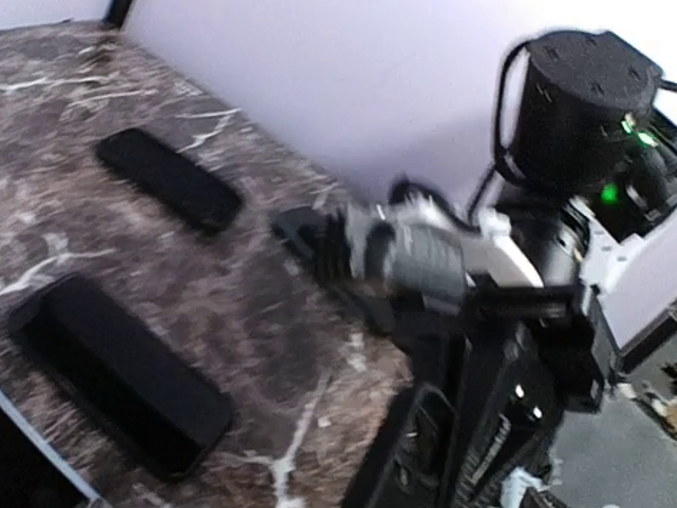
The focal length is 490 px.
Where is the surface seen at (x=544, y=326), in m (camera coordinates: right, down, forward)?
(0.079, 0.027, 0.176)

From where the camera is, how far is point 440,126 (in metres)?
0.65

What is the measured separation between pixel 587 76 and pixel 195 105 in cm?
53.3

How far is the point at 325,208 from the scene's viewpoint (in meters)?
0.58

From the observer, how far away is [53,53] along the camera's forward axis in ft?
1.69

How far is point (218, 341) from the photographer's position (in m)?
0.35

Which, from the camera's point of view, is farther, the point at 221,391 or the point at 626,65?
the point at 221,391

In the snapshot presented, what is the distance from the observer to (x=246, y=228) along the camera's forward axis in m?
0.47

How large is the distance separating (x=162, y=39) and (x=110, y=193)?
0.48 m

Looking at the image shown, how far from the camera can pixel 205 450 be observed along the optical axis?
271mm

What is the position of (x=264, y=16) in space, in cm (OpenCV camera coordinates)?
(-10.7, -35.8, 67.5)

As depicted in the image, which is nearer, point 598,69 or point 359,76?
point 598,69

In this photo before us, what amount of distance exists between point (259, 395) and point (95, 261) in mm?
159

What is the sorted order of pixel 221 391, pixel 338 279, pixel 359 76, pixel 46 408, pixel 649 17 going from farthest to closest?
pixel 359 76 > pixel 649 17 > pixel 221 391 > pixel 46 408 > pixel 338 279

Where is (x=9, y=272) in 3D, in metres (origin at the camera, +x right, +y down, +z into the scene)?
(-0.225, 0.011, 0.284)

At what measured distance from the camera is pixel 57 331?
0.880 feet

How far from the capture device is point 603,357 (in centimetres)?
17.4

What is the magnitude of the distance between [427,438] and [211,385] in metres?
0.18

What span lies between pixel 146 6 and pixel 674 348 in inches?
192.53

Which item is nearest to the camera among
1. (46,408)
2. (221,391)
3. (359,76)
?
(46,408)

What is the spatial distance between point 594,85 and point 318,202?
1.426 feet

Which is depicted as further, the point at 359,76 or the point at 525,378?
the point at 359,76

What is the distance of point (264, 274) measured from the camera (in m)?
0.43
